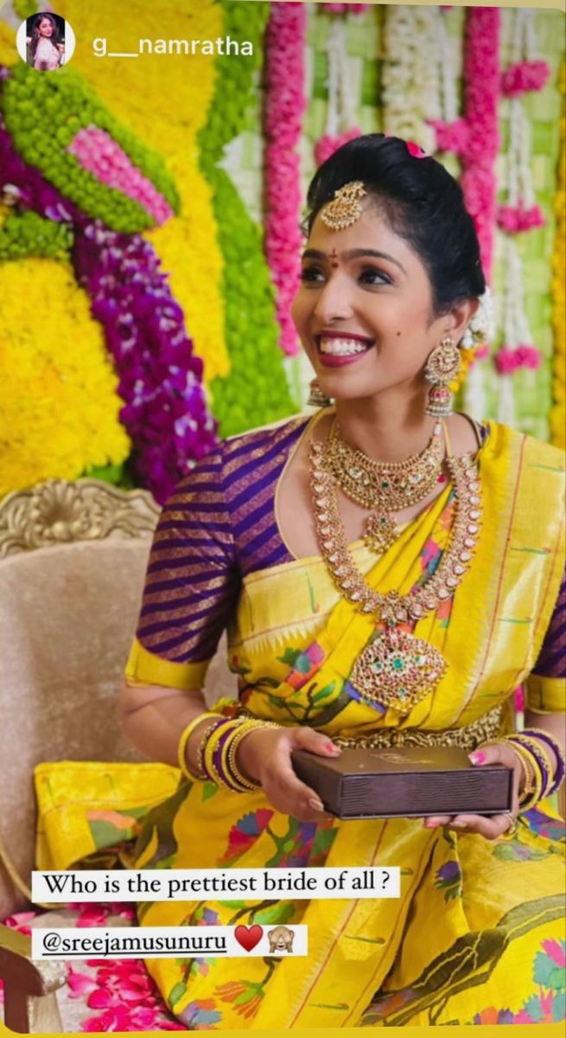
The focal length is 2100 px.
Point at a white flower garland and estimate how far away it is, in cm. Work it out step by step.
Pixel: (519, 118)
Endpoints: (518, 204), (522, 11)
Size in pixels = √((522 - 518)² + (204 - 11)²) = 193 px
Actual size ≈ 21.7 cm
Depth = focal length × actual size / size in pixels = 2100 × 21.7 / 193 = 236.1 cm
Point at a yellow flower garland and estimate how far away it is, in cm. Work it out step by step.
Pixel: (560, 291)
Endpoints: (556, 445), (563, 64)
Size in pixels = √((563 - 556)² + (445 - 64)²) = 381 px
Actual size ≈ 44.0 cm
Depth = focal length × actual size / size in pixels = 2100 × 44.0 / 381 = 242.5 cm
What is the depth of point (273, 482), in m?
2.090
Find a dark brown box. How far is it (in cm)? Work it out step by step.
Pixel: (404, 782)
Endpoints: (296, 773), (512, 788)
Size in pixels = √((512 - 296)² + (788 - 773)²) = 217 px
Actual size ≈ 19.8 cm
Depth = focal length × actual size / size in pixels = 2100 × 19.8 / 217 = 191.6 cm
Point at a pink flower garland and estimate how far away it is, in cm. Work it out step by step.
Pixel: (478, 125)
Endpoints: (478, 7), (486, 277)
Size in pixels = √((486 - 478)² + (277 - 7)²) = 270 px
Actual size ≈ 30.2 cm
Depth = focal length × actual size / size in pixels = 2100 × 30.2 / 270 = 234.9 cm
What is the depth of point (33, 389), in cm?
228.9
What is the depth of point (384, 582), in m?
2.055
